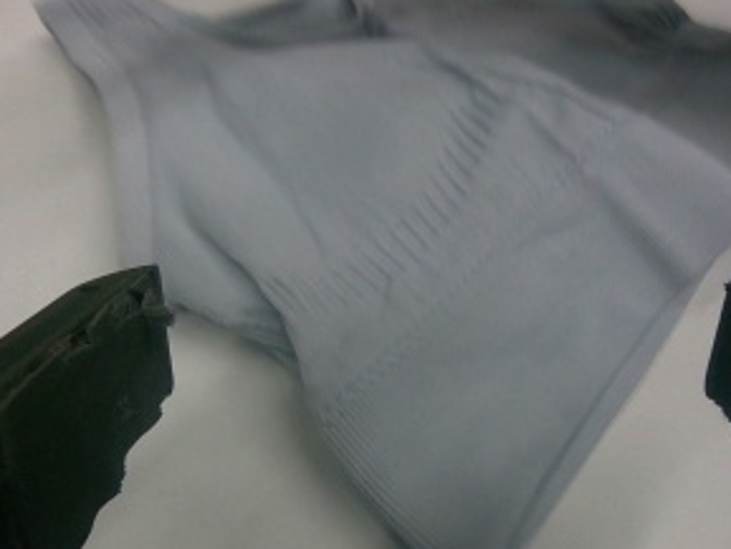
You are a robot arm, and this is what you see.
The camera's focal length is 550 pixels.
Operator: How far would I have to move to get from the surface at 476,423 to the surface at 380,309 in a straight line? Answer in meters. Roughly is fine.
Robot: About 0.05 metres, straight-line.
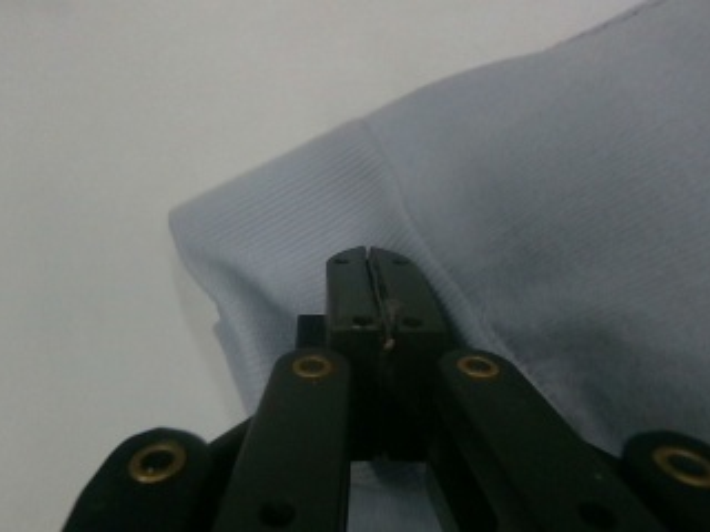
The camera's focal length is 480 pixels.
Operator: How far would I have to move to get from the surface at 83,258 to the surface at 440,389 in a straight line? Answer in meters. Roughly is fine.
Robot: About 0.12 metres, straight-line.
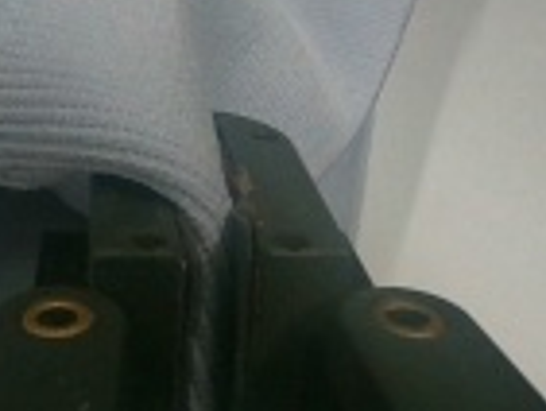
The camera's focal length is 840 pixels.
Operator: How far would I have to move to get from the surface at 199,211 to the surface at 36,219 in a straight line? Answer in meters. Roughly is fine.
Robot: About 0.08 metres, straight-line.
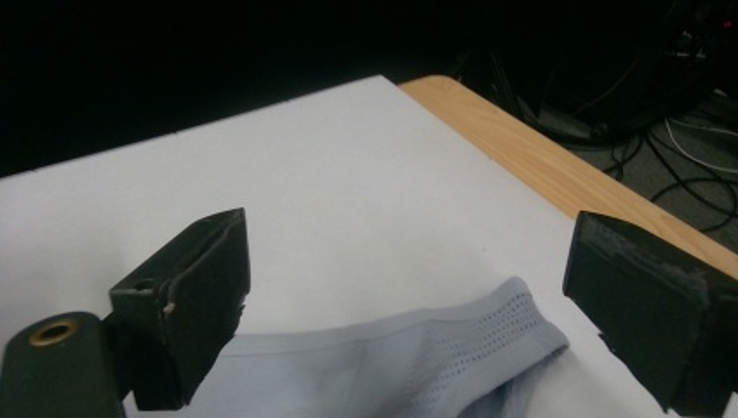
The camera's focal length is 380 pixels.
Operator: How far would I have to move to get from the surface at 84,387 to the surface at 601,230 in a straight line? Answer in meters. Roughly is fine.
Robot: About 0.10 metres, straight-line.
